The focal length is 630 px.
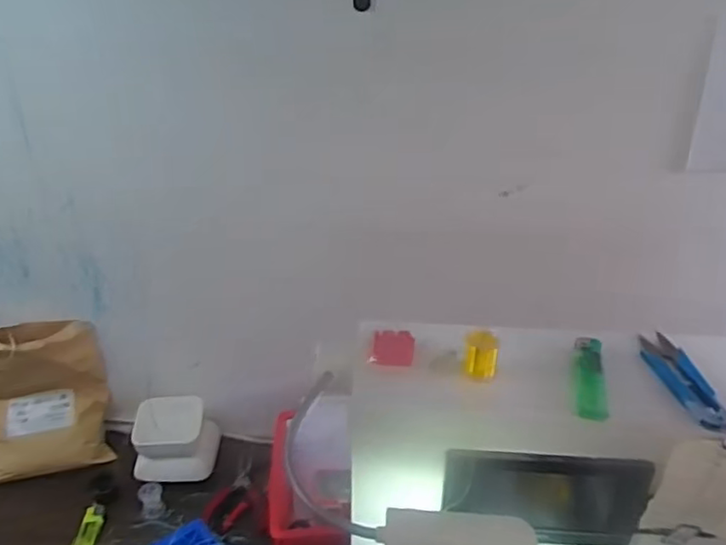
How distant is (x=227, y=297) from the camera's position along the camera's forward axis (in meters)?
0.761

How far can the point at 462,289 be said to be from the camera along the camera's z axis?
74.3 cm

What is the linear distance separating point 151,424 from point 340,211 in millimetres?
360

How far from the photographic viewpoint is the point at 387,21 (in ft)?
1.989

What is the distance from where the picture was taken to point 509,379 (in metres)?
0.439

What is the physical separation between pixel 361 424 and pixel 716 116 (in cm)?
49.2

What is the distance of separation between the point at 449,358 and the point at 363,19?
1.107ft

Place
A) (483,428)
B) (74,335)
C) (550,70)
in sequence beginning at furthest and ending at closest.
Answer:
(74,335), (550,70), (483,428)

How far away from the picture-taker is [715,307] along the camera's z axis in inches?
28.23

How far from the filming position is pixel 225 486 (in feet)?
2.535

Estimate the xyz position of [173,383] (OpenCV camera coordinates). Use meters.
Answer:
(-0.241, 0.141, 0.797)

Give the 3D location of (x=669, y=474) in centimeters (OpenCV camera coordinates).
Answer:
(20.4, 13.4, 41.7)

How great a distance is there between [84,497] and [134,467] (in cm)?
6.2

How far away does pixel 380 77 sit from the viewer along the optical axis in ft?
2.061

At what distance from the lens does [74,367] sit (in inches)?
30.30

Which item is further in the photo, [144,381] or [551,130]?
[144,381]

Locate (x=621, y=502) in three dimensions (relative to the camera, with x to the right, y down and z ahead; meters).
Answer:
(0.183, 0.162, 0.443)

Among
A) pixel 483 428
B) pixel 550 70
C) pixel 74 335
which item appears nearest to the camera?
pixel 483 428

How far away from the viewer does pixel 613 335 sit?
49.5 cm

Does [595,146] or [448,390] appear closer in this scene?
[448,390]

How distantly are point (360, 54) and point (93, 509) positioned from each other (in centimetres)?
58.8

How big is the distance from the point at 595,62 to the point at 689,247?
236 millimetres
